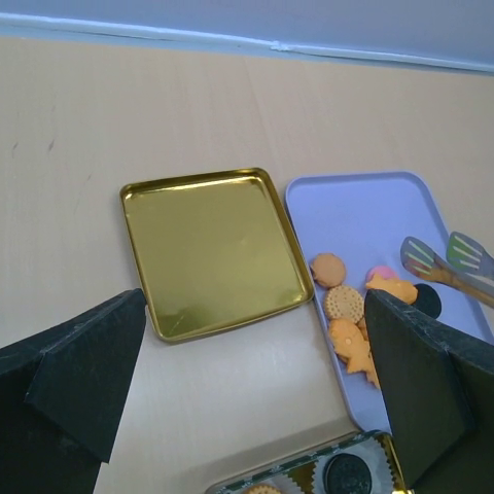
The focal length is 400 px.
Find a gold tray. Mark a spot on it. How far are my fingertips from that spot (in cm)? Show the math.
Where the fingertips would meet: at (254, 296), depth ≈ 14.9 cm
Gold tray: at (220, 261), depth ≈ 43.0 cm
Forward = object depth - fingertip depth = 43.0 - 14.9 = 28.1 cm
Right of the fingertips ≈ -4.7 cm
Down from the fingertips ≈ -0.7 cm
Distance = √(forward² + right² + down²) = √(28.1² + (-4.7)² + (-0.7)²) = 28.5 cm
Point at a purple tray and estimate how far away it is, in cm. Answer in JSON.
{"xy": [357, 216], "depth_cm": 51.2}
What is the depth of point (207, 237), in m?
0.438
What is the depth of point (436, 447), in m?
0.088
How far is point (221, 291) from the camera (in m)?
0.417
